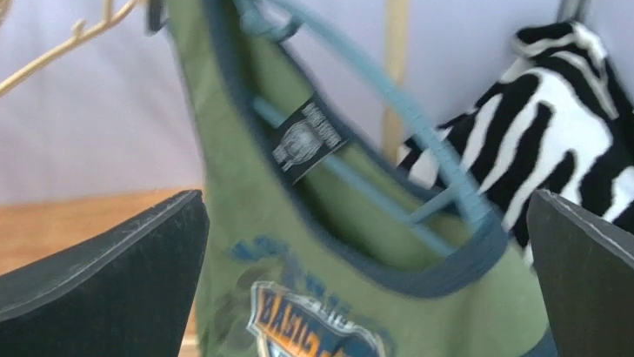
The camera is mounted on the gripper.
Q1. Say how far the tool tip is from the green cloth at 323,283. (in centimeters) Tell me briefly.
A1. Looks like 28.2cm.

